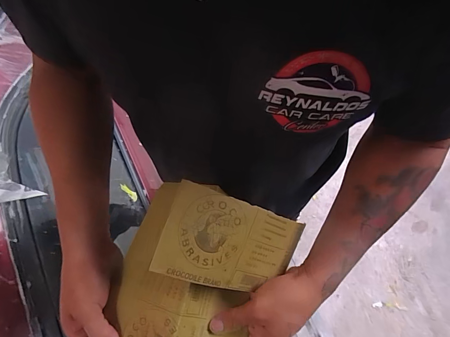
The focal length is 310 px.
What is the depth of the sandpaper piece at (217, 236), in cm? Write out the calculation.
Edge pixels: (165, 223), (288, 265)
True size ≈ 13.8 cm
Size in the image = √((288 − 165)² + (265 − 223)²) = 130 px
Distance from the camera = focal length × true size / size in the image = 310 × 13.8 / 130 = 32.9 cm
